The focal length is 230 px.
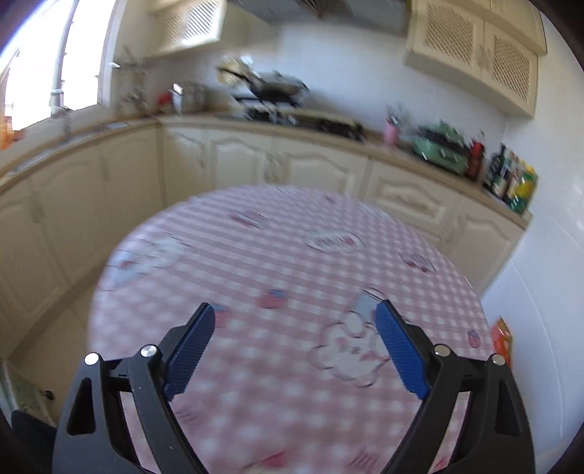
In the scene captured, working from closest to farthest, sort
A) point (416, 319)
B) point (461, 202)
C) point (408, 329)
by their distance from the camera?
point (408, 329), point (416, 319), point (461, 202)

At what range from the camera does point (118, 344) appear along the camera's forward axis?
0.149m

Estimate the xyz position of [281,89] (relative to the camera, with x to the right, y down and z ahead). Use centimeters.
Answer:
(-6.4, -80.2, 96.4)

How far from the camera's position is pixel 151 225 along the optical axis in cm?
30.9

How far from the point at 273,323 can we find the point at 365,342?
96 millimetres

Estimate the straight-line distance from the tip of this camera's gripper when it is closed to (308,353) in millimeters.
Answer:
88

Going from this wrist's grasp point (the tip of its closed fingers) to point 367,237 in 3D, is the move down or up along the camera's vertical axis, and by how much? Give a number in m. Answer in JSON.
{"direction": "up", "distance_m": 0.048}

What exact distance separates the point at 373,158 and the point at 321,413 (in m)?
0.829

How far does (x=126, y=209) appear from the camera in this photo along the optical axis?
3.483 ft

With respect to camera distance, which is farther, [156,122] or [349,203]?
[156,122]

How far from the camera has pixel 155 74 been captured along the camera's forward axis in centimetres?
117.7

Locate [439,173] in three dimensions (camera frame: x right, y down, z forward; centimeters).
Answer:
(55.6, -27.2, 70.1)

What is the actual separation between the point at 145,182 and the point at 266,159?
32.14 inches

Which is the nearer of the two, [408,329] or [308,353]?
[408,329]

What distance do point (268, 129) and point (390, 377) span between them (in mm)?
940

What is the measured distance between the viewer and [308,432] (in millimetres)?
125

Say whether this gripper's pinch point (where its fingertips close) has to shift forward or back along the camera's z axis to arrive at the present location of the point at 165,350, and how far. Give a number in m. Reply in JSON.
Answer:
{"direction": "back", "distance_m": 0.056}

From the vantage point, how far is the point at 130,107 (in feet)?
3.780

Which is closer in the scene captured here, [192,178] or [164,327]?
[164,327]

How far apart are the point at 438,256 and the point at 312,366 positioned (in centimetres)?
32.0

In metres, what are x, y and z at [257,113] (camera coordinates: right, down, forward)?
(-0.202, -0.707, 1.064)

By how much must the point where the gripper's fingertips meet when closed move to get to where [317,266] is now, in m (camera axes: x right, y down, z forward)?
(0.029, -0.007, 0.165)

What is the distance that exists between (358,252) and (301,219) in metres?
0.117

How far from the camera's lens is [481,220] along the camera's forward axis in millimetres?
693

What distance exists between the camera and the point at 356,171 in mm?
826

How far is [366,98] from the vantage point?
1.083 meters

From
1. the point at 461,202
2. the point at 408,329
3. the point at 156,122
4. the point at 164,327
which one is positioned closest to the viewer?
the point at 408,329
